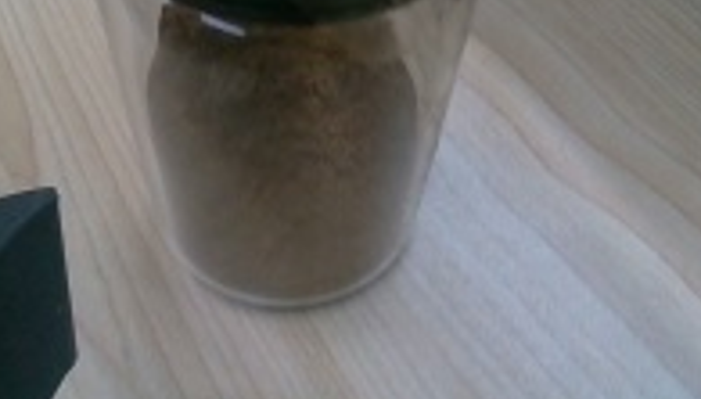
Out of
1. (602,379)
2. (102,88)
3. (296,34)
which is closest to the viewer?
(296,34)

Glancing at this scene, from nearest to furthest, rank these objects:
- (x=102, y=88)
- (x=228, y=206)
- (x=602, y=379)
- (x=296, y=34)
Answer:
(x=296, y=34), (x=228, y=206), (x=602, y=379), (x=102, y=88)

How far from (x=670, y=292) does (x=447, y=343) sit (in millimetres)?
47

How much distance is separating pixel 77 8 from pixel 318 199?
0.093 meters

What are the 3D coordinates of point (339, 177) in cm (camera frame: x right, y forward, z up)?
(-0.2, 11.6, 0.3)

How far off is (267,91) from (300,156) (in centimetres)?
1.4

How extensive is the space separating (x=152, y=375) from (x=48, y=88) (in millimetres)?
68

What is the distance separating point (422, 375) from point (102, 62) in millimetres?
96

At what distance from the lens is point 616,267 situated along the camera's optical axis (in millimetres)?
157

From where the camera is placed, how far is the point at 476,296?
0.151 meters

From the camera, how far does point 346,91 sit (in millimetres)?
102

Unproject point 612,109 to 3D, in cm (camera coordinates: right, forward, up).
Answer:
(6.0, 17.7, 2.1)

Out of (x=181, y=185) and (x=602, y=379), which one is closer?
(x=181, y=185)

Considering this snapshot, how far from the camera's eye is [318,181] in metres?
0.116

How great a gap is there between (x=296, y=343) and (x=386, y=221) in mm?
29

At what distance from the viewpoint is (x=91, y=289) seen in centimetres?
14.5

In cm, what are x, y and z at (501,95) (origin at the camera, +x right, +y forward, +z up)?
(3.4, 17.6, 2.4)

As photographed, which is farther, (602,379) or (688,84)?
(688,84)

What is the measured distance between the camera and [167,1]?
9.2 cm

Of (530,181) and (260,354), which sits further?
(530,181)

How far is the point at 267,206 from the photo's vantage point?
12.1cm

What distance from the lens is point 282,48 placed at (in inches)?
3.68

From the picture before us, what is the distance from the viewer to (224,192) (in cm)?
12.0
